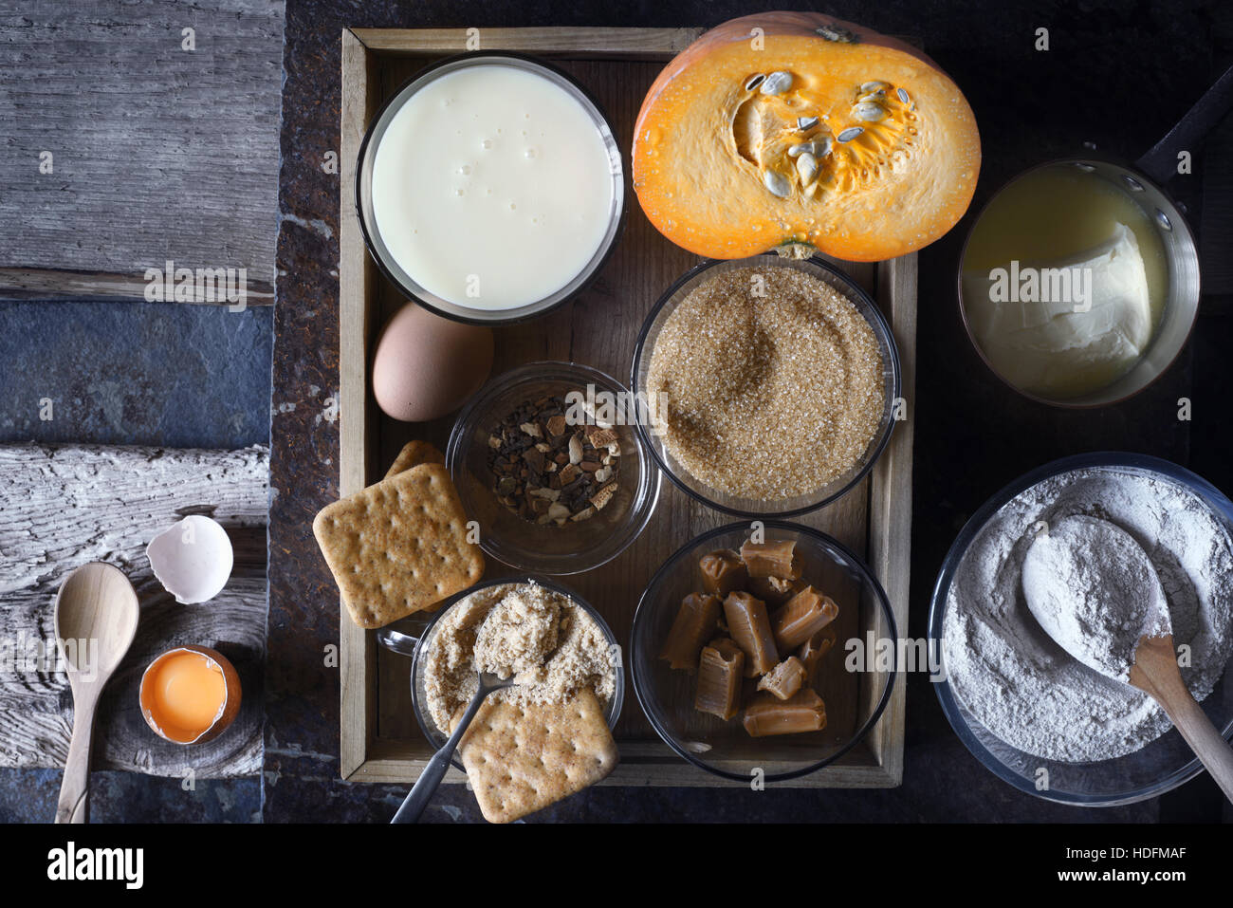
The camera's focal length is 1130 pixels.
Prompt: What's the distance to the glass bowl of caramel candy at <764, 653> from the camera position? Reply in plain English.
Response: By my estimate, the glass bowl of caramel candy at <764, 653> is 51.0 centimetres from the camera.

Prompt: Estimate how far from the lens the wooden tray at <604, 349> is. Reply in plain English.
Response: The wooden tray at <604, 349> is at a depth of 54.1 centimetres.

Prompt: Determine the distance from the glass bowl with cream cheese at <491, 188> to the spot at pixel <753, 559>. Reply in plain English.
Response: The straight-line distance between the glass bowl with cream cheese at <491, 188> and the spot at pixel <753, 559> is 20.1 centimetres.

